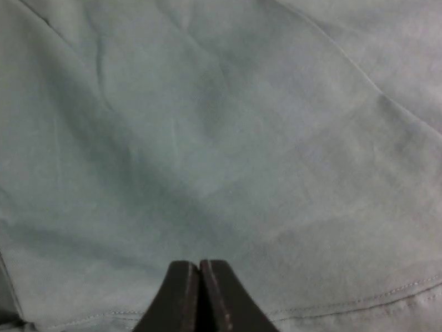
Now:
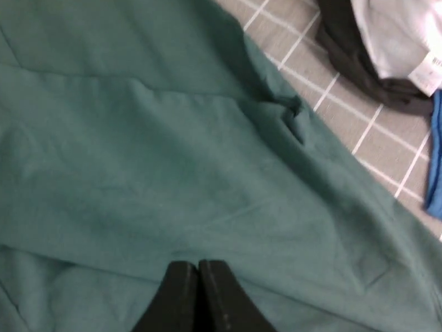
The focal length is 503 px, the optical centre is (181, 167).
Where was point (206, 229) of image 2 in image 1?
out of view
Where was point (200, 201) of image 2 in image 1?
out of view
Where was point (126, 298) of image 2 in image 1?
out of view
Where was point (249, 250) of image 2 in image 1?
out of view
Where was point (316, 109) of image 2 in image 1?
out of view
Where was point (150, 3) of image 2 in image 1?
out of view
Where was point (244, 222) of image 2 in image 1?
out of view
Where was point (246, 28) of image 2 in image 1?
out of view
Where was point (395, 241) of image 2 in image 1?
out of view
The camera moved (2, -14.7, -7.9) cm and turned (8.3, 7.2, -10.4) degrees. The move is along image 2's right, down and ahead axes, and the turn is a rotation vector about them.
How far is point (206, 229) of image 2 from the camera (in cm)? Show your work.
Same point in image 1: out of view, so can't triangulate
Estimated depth ≈ 38.9 cm
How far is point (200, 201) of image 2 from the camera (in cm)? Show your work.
Same point in image 1: out of view, so can't triangulate
Estimated depth ≈ 39.7 cm
